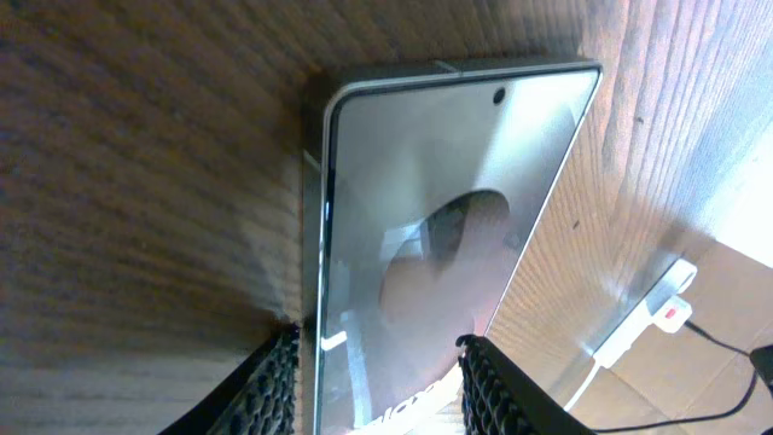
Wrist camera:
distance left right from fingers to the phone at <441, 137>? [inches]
0.4 inches right
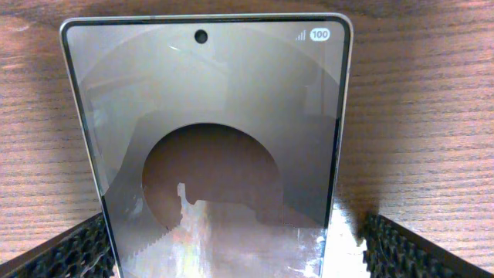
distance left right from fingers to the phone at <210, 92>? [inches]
0.4 inches left
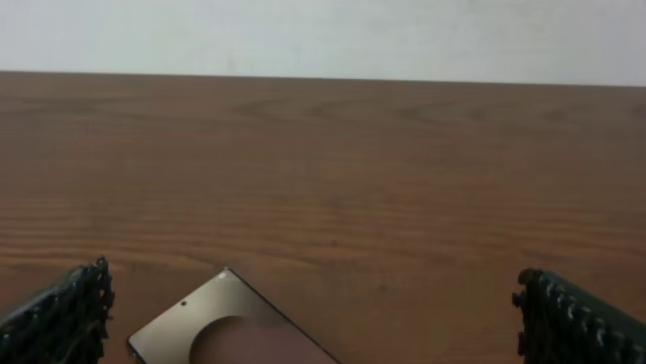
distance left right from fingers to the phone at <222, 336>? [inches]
2.4 inches left
